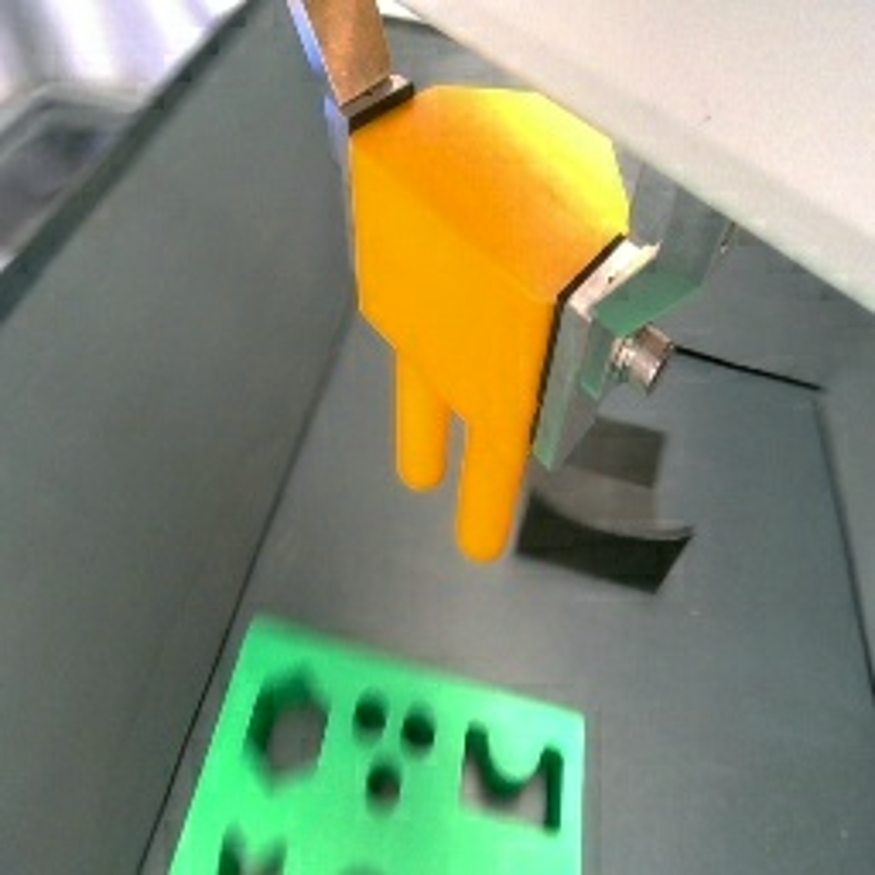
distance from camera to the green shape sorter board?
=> about 12.9 inches
